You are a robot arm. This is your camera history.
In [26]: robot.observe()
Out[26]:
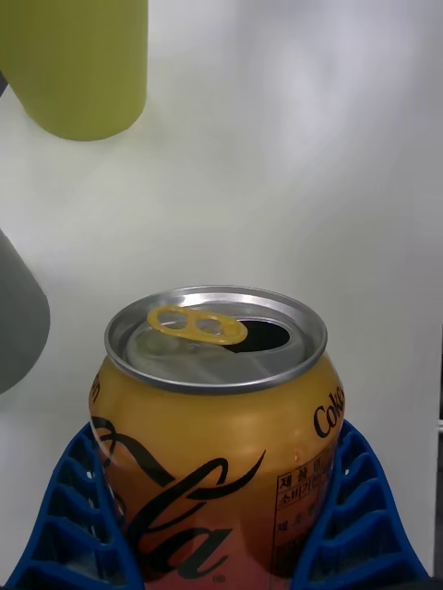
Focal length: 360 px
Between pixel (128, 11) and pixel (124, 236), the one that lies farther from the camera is pixel (124, 236).
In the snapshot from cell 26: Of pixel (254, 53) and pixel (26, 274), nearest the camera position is pixel (26, 274).
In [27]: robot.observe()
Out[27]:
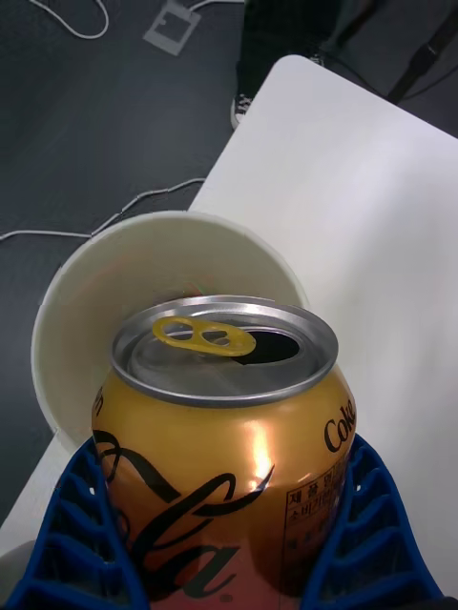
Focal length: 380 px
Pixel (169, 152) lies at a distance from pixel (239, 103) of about 344 mm.
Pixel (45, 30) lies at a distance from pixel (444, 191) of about 1703 mm.
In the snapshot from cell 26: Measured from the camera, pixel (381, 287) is 452 mm away.
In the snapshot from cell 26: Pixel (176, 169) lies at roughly 468 mm from the camera.
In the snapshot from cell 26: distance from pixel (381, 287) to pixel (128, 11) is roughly 405 mm
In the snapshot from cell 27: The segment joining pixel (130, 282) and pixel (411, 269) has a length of 443 mm.
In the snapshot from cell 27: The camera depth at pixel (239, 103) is 1467 mm.
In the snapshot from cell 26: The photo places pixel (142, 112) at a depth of 490 mm.
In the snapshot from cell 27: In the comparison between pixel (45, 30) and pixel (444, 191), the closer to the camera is pixel (444, 191).
